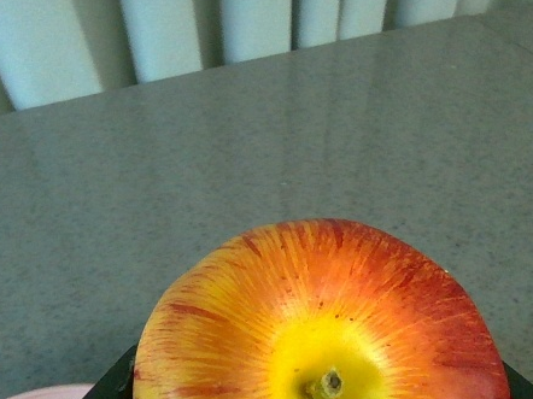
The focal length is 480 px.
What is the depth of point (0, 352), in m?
0.292
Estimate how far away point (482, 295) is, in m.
0.317
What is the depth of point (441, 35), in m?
0.593
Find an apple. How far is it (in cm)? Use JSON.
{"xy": [321, 383], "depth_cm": 7.4}
